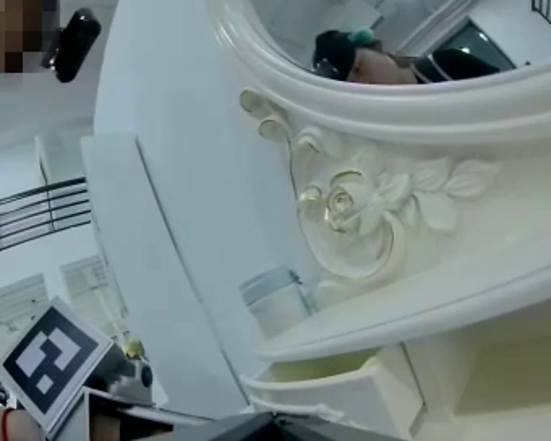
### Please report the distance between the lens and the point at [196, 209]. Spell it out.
seventy-two centimetres

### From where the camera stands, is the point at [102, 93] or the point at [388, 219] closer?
the point at [388, 219]

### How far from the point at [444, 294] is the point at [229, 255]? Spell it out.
fifty-five centimetres

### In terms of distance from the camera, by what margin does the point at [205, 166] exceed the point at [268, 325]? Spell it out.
thirty centimetres

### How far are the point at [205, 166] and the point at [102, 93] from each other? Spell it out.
two hundred five centimetres

